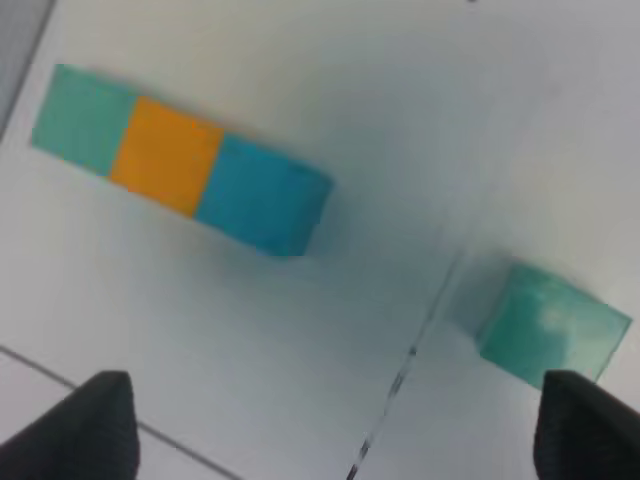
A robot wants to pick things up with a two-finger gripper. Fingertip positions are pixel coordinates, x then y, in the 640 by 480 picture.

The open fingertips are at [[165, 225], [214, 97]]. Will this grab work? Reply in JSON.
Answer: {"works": true}

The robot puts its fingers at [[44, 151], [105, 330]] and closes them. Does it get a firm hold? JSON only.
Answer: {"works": false, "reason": "slips"}

